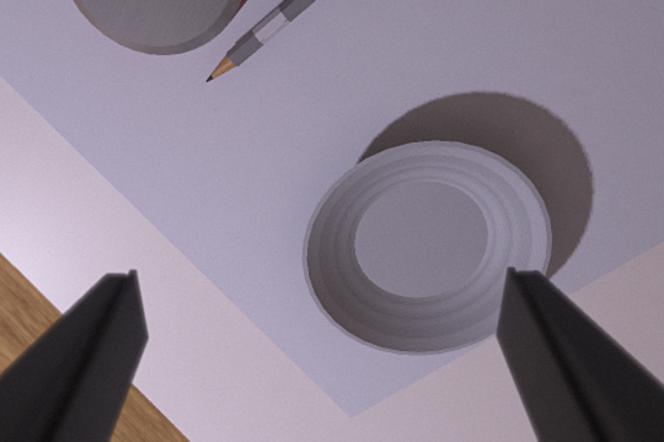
Query: is the plate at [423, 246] on the gripper's right side
Answer yes or no.
Result: yes
Query: How much does the wrist need to advance for the fingertips to be even with point [348, 300]?
Result: Around 9.5 inches forward.
Query: which one closer to gripper, point [579, 75] or the pencil?
Result: Go with the pencil.
Query: From the wrist camera, does point [348, 300] show up left or right of the gripper?
Result: Right for point [348, 300].
Query: Determine how far the end effector tips are from point [387, 283].
Result: About 12.0 inches from point [387, 283].
Query: How far back from the lens is the plate?
Result: 15.3 inches from the camera.
